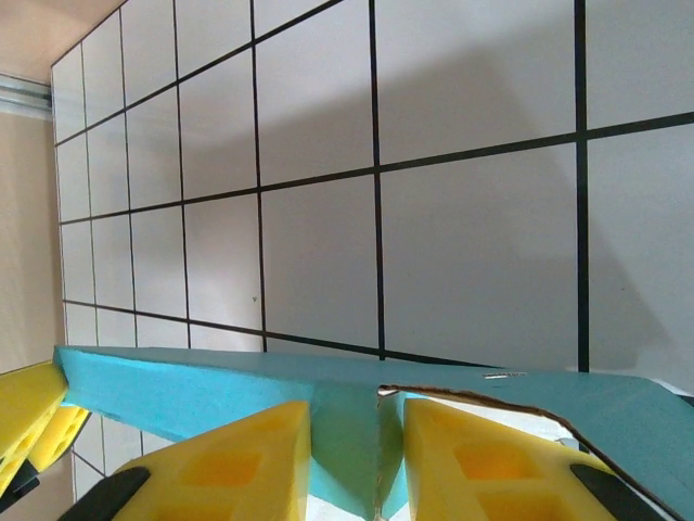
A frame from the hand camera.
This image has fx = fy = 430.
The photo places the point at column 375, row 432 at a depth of 0.080 metres.
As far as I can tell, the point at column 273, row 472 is 0.063 metres from the camera.
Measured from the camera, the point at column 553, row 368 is 0.180 metres away.
